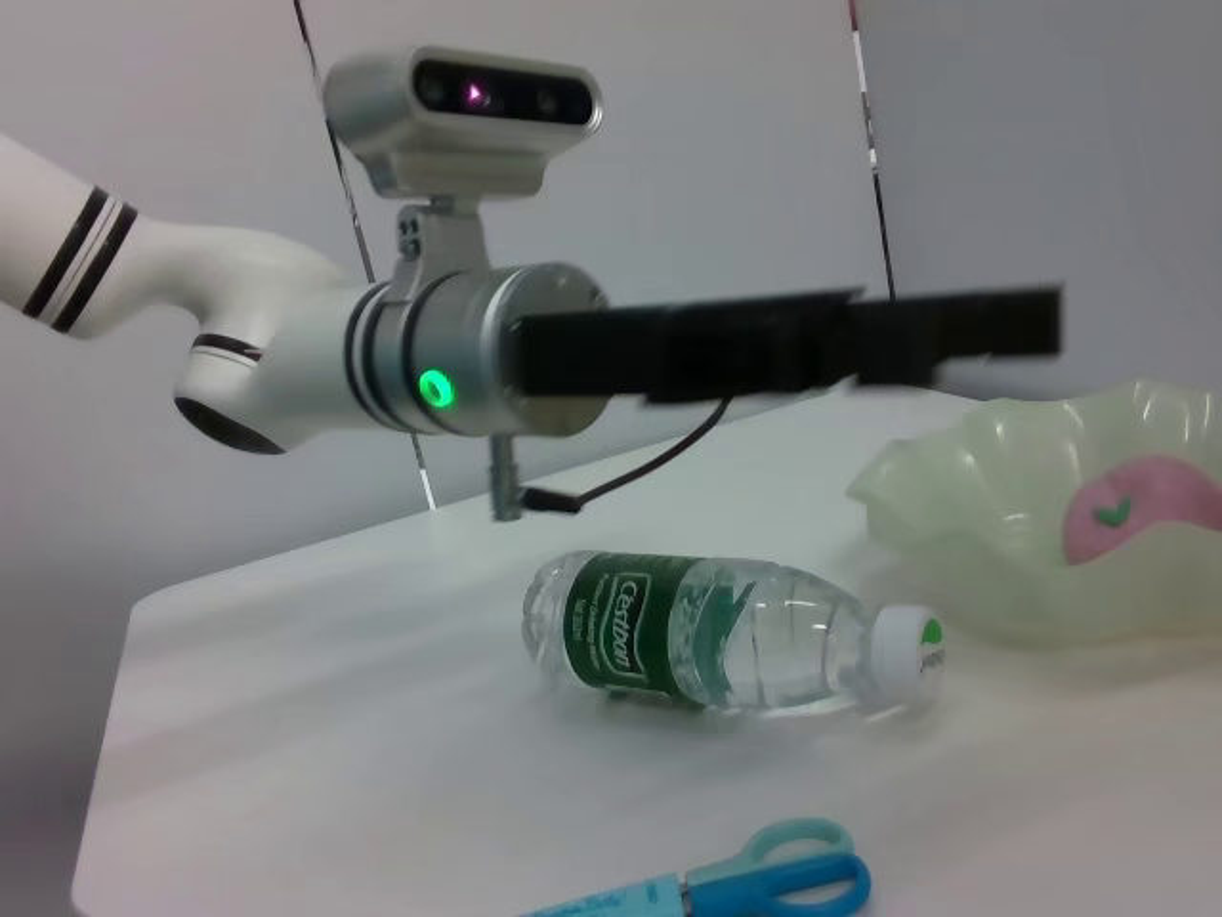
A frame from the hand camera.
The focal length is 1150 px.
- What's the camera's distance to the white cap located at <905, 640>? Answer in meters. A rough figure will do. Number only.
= 0.42
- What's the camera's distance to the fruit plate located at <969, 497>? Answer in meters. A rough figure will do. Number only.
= 0.58
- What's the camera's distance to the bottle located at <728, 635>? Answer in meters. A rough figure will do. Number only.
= 0.44
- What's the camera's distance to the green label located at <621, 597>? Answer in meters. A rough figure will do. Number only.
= 0.47
